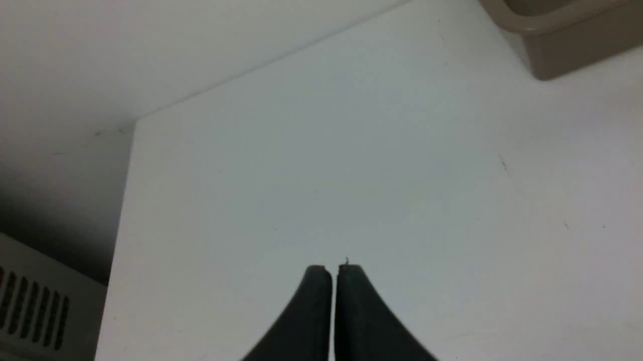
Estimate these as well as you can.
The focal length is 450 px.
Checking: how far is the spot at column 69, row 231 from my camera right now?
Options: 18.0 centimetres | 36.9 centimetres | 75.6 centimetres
75.6 centimetres

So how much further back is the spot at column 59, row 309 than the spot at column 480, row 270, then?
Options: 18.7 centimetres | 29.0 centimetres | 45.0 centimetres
29.0 centimetres

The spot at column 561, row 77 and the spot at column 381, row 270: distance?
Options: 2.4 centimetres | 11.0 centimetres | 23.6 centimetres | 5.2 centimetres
23.6 centimetres

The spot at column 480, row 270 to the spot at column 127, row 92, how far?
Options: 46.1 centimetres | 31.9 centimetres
46.1 centimetres

